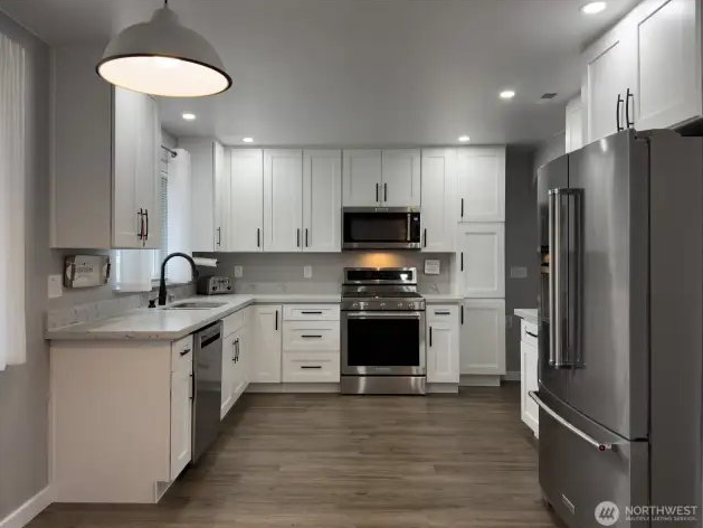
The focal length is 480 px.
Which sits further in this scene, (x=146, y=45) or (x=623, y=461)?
(x=623, y=461)

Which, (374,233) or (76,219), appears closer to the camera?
(76,219)

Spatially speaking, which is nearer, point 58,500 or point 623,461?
point 623,461

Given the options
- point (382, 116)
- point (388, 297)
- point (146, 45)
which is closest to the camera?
point (146, 45)

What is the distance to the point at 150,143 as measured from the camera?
3046 mm

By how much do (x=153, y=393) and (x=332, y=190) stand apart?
2.95 m

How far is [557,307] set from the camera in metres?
2.13

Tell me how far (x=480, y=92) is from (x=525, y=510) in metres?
2.58

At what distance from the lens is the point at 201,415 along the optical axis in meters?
2.97

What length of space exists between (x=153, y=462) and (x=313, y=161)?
328cm

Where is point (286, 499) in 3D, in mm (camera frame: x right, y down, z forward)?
(-349, 1267, 2610)

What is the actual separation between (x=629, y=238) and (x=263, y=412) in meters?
3.26

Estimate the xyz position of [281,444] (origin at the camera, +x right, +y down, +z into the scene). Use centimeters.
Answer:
(-49, 126, 339)

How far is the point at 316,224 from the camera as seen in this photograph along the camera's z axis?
16.3ft

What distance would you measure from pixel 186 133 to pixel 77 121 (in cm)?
198

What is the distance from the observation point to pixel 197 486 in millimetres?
2766

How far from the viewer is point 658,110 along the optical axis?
6.55 ft

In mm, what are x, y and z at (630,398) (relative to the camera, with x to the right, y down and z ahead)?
(1038, 500, 1794)

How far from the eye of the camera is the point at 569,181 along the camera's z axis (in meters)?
2.18

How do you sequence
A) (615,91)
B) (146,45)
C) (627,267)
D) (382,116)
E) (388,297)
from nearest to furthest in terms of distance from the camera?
(146,45) < (627,267) < (615,91) < (382,116) < (388,297)

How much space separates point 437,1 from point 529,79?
119 centimetres

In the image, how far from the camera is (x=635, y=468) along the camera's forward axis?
5.86 ft

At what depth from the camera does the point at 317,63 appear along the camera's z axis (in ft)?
9.25
